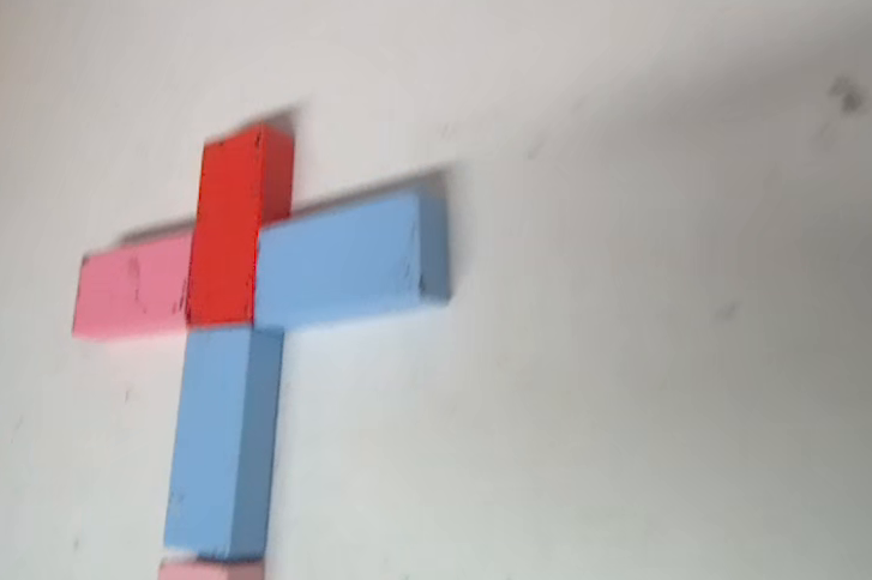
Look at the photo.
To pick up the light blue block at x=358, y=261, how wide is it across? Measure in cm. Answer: About 3.0 centimetres across.
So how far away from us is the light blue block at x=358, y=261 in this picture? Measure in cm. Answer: Looks like 22.7 centimetres.
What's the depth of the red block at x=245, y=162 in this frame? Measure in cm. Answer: Looks like 26.4 centimetres.
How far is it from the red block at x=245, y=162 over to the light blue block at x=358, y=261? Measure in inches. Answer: That's roughly 2.4 inches.
